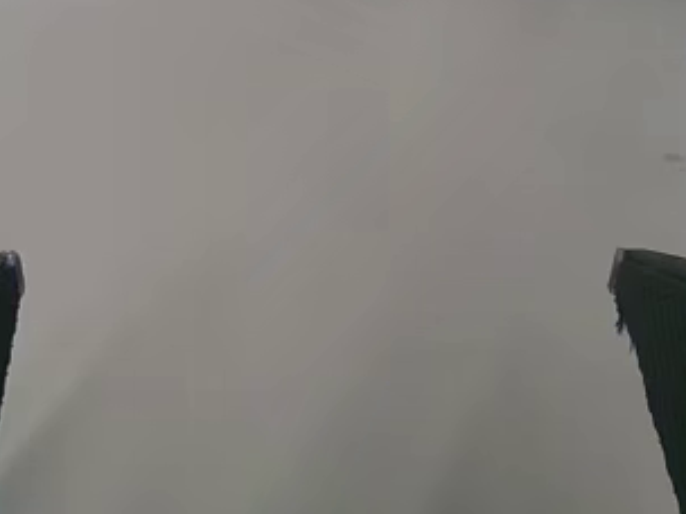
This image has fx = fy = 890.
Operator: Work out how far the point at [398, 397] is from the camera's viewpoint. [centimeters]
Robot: About 15.9cm from the camera.
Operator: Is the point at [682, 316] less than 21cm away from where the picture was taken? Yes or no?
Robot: Yes
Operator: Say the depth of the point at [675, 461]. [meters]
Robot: That's 0.096m.
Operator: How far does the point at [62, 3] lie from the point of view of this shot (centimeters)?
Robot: About 24.0cm.
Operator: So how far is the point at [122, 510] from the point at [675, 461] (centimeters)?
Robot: About 8.7cm apart.
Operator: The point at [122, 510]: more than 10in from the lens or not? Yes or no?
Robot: No
